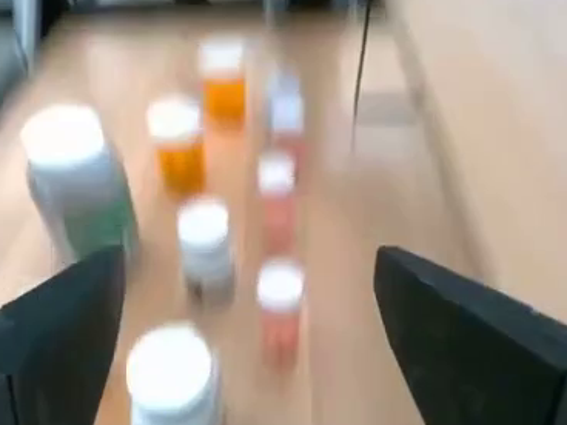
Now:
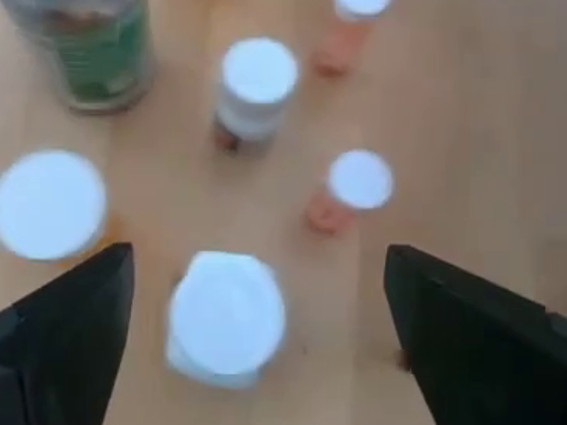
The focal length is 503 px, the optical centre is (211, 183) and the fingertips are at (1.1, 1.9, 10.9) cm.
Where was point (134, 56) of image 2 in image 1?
[122, 230]
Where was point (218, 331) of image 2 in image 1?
[160, 376]
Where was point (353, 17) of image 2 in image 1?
[272, 195]
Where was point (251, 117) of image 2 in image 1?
[201, 258]
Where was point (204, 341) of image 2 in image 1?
[150, 383]
